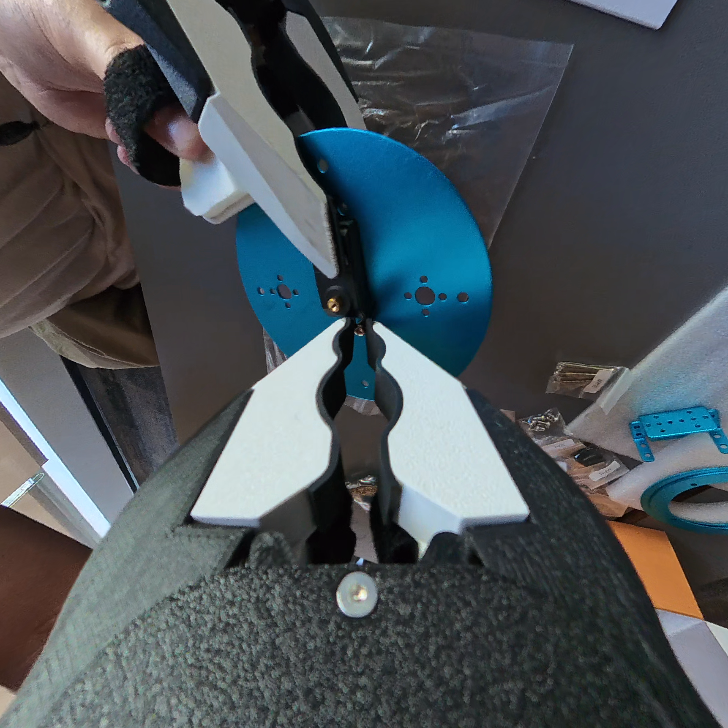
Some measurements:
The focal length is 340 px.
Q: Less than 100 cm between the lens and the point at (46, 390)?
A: no
